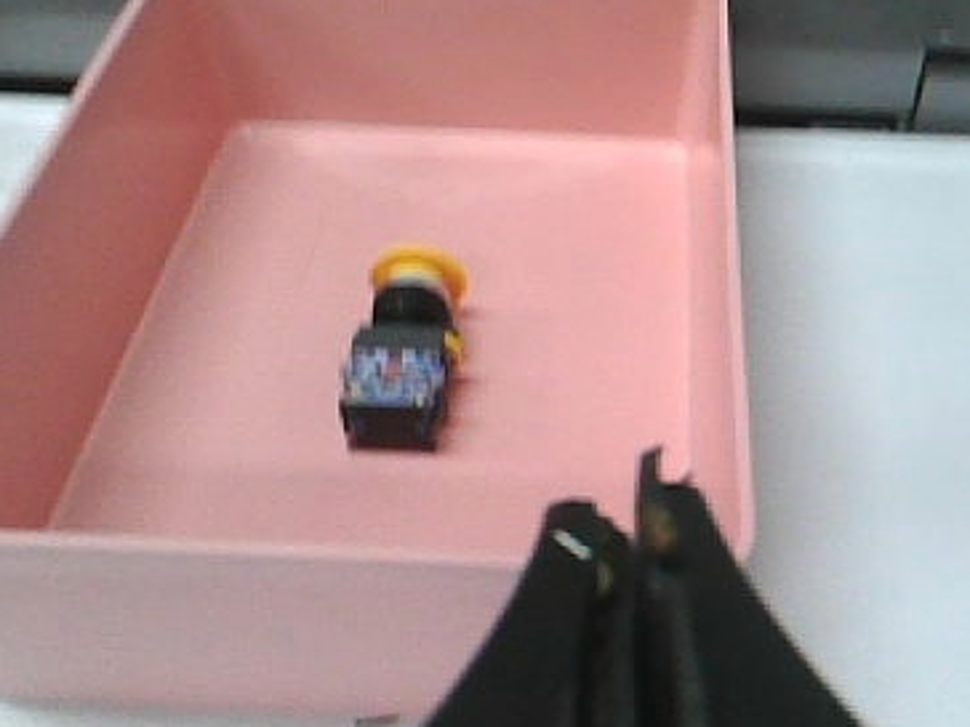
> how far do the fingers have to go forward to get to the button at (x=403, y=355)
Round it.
about 33 cm
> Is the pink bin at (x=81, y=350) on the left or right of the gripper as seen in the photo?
left
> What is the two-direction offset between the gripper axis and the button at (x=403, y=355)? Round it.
left by 8 cm, down by 13 cm
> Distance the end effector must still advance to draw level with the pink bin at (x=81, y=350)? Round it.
about 33 cm
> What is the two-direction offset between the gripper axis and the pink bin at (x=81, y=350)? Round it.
left by 19 cm, down by 13 cm
